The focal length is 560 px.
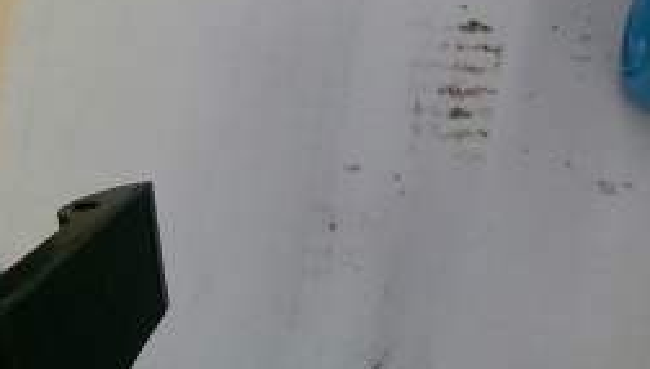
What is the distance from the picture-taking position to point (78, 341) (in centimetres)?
7.8

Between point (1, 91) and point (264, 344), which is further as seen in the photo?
point (1, 91)

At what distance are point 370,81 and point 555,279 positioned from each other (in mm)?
136

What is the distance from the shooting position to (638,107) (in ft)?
0.852

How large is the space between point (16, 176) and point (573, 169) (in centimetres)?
30.3

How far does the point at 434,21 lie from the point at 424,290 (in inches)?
5.39

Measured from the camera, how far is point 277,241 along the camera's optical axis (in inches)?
11.61

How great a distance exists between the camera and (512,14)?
0.277m

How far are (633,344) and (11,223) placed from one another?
33.6 centimetres

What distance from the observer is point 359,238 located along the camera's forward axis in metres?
0.285

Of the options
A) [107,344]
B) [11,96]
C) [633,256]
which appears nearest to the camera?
[107,344]

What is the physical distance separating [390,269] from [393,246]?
0.039ft

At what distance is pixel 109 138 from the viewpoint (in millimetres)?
321

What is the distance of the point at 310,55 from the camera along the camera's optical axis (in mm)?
299

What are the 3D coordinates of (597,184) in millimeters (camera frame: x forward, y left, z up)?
(262, -133, 0)

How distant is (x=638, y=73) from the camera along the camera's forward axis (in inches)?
9.28

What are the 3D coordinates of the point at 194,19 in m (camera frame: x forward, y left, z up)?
(0.315, 0.070, 0.090)

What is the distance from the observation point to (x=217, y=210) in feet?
0.996

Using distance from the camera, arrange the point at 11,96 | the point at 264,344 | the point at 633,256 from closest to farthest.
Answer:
the point at 633,256 → the point at 264,344 → the point at 11,96

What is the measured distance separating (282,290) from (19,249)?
0.506 ft

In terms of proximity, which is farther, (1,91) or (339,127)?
(1,91)

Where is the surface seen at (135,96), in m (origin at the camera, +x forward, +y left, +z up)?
(0.319, 0.104, 0.048)

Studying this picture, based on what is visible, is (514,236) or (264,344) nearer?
(514,236)
